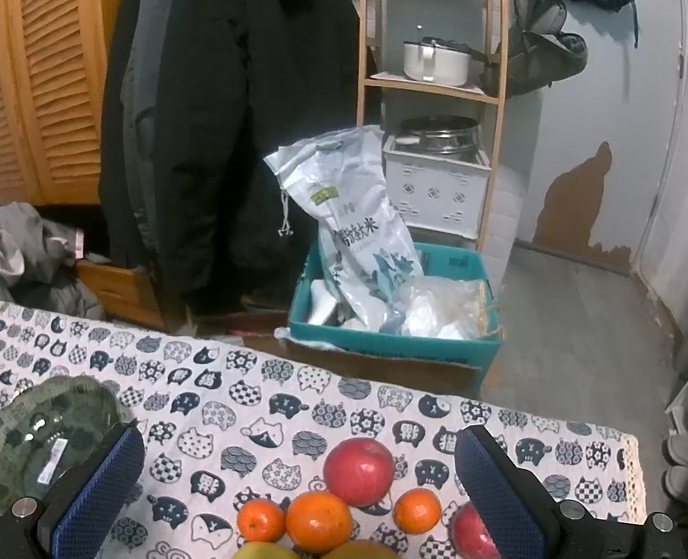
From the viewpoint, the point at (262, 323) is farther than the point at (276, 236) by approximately 20.8 centimeters.
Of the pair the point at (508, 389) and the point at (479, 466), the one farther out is the point at (508, 389).
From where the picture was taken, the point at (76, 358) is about 47.7 centimeters away.
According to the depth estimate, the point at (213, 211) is 67.3 centimeters from the camera.
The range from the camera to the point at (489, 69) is 74.0 centimeters.
